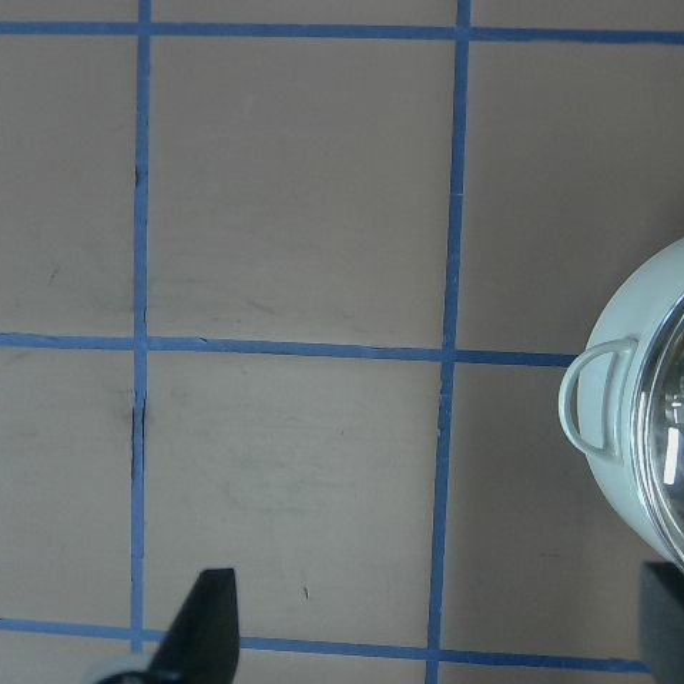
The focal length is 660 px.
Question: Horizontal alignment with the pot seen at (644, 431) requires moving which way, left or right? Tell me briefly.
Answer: Should be right.

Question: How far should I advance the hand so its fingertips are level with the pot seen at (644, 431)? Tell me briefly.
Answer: Something like 20.2 cm.

